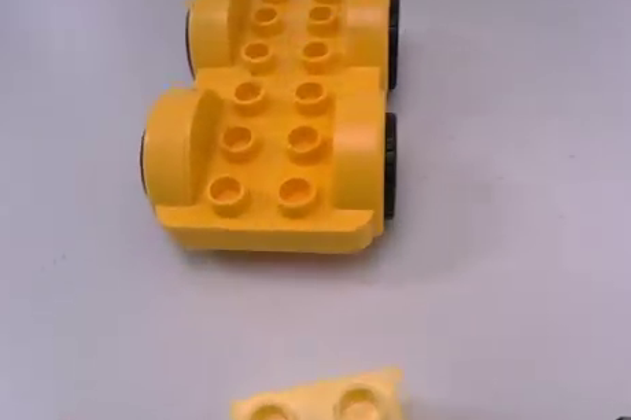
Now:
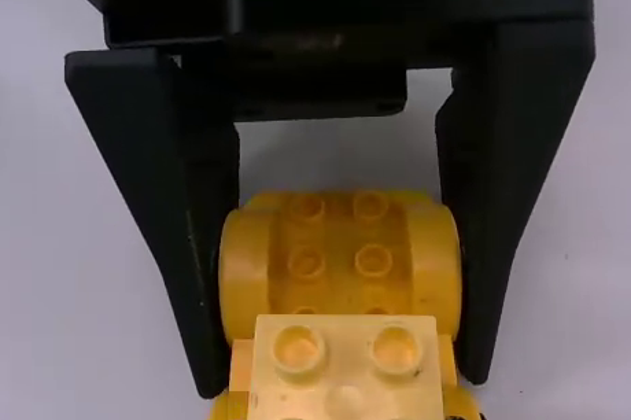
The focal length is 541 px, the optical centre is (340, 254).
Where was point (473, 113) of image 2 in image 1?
moved
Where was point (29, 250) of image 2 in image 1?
[35, 55]
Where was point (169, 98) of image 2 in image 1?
out of view
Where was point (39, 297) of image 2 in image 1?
[40, 86]
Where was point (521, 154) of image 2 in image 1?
out of view
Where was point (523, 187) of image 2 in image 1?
out of view
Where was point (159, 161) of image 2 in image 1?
out of view
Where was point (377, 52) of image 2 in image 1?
out of view
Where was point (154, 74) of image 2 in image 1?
out of view
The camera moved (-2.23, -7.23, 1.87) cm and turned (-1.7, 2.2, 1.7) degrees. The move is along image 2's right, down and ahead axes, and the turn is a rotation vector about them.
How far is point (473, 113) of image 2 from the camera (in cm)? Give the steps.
In image 1: it moved, so can't triangulate
Estimated depth ≈ 10.6 cm
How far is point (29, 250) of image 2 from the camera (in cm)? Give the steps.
In image 1: (35, 55)
Lens distortion: small
With the camera's turn undone = (35, 55) rotated by (1.7, -2.2, -1.7) degrees = (-3, 42)
Parallax in y = 42 − 250 = -208 px
Pixels from centre = 42 − 254 = -212 px
Depth = (focal length × move down − pixels from centre × move ahead) / parallax = (541 × (-7.23) − (-212) × 1.87) / (-208) = (-3911.43 − (-396.44)) / (-208) = -3514.99 / (-208) = 16.9 cm
